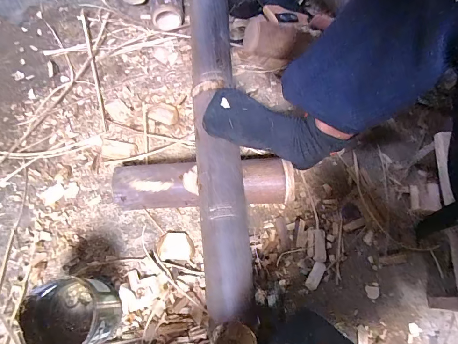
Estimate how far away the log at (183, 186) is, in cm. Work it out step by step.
Edges: (111, 187), (293, 179)
Actual span: about 32.2 cm
Span in the image = sqrt((293 - 111)^2 + (187 - 179)^2) = 182 px
Focal length: about 320 px
Distance = focal length * actual span / span in the image = 320 * 32.2 / 182 = 56.6 cm
